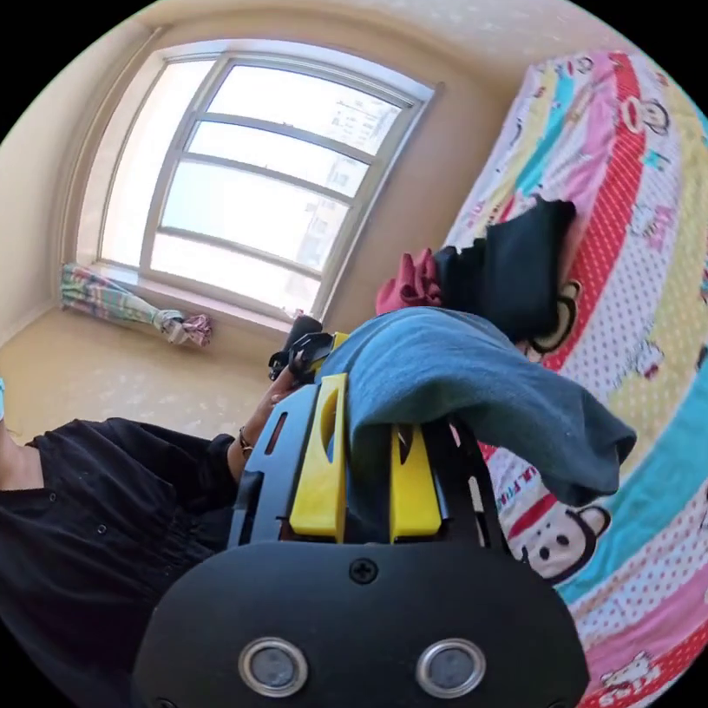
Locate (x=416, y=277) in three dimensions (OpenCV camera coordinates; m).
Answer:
(0.155, -0.196, 0.588)

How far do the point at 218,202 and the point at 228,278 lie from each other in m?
0.517

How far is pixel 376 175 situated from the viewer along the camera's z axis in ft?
3.895

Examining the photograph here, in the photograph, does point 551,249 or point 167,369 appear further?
point 167,369

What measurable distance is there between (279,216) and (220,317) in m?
0.732

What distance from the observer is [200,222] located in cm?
130.1

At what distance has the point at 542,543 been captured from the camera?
0.224m

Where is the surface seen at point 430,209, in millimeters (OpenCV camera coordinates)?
(426, -830, 1216)

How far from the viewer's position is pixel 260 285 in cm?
153.8

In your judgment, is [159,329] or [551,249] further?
[159,329]

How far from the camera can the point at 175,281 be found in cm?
141.8

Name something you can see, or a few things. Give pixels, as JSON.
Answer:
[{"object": "window", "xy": [250, 194]}, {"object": "blue shorts", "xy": [484, 393]}]

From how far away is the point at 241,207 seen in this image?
4.257 ft

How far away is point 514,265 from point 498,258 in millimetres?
62

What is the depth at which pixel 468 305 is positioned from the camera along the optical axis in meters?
0.542

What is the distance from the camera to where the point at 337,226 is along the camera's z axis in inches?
55.18

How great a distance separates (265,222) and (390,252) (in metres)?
0.798

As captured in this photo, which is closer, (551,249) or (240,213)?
(551,249)
